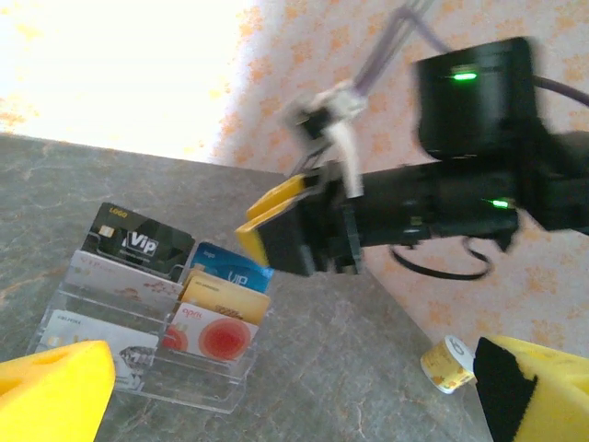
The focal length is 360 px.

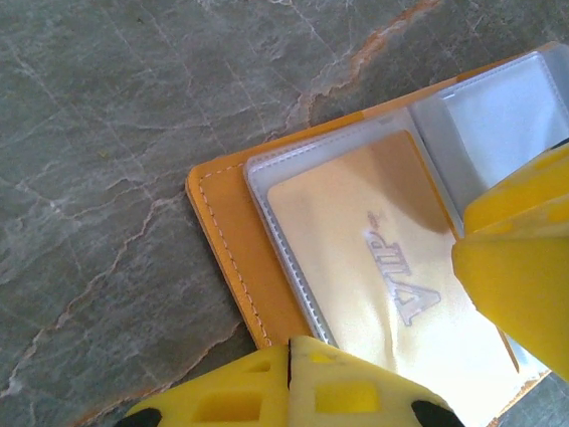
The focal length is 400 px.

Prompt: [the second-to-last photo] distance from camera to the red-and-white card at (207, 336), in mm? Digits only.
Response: 372

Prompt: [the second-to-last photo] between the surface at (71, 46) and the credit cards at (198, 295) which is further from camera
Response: surface at (71, 46)

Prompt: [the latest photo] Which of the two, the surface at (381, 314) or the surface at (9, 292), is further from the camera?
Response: surface at (381, 314)

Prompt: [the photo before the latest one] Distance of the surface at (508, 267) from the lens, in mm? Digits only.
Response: 678

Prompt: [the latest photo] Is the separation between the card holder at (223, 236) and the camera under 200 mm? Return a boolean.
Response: True

